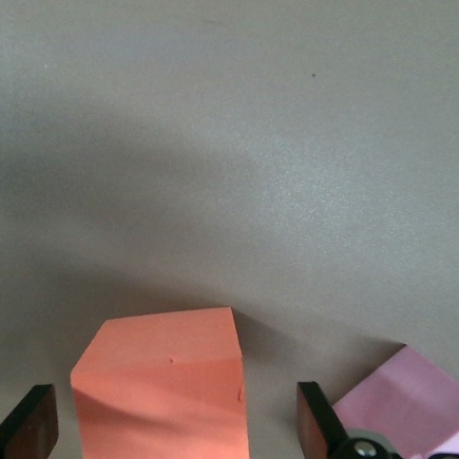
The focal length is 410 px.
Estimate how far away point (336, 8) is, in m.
0.179
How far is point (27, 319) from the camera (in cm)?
19.8
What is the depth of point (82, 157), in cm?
18.7
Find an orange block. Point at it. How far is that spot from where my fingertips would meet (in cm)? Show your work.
Where the fingertips would meet: at (178, 388), depth ≈ 16.4 cm
Orange block: at (158, 383), depth ≈ 14.0 cm
Forward = object depth - fingertip depth = 14.0 - 16.4 = -2.4 cm
Right of the fingertips ≈ -0.5 cm
Down from the fingertips ≈ -1.0 cm
Total distance = √(forward² + right² + down²) = √((-2.4)² + (-0.5)² + (-1.0)²) = 2.6 cm
